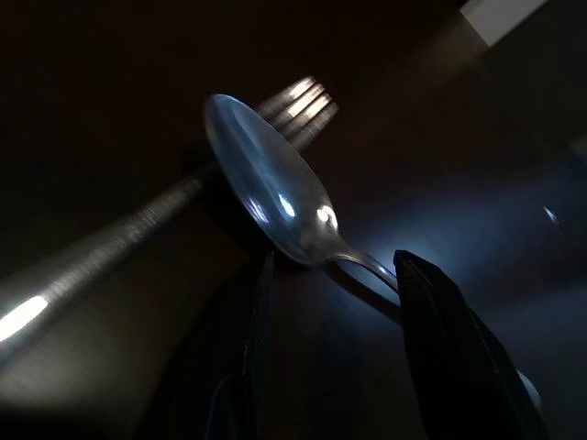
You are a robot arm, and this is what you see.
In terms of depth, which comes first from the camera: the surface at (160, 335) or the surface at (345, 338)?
the surface at (160, 335)
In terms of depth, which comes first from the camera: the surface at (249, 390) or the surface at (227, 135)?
the surface at (249, 390)
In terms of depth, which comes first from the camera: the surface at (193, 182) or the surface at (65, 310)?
the surface at (65, 310)
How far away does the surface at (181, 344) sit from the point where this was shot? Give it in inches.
3.6 inches
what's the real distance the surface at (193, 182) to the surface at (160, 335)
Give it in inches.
1.8 inches
